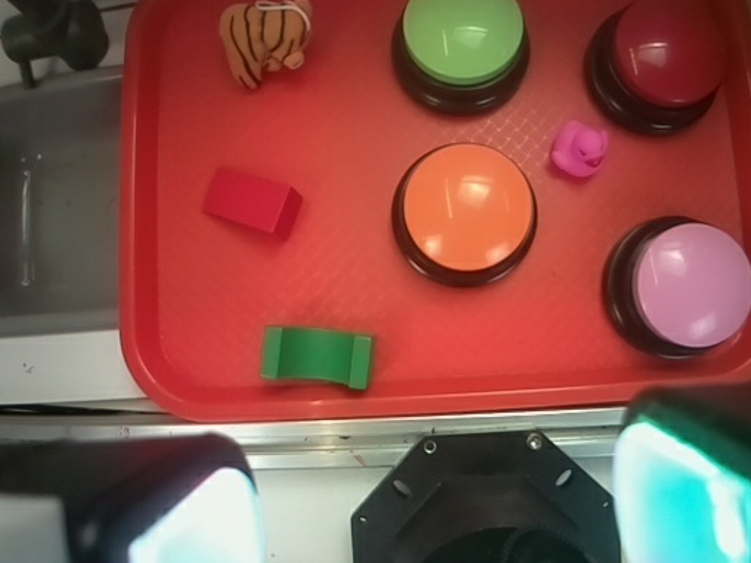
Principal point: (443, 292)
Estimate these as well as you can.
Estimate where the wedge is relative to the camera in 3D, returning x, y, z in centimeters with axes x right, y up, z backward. [-11.5, 5.5, -28.6]
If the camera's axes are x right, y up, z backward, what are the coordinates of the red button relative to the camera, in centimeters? [13.3, 13.9, -27.7]
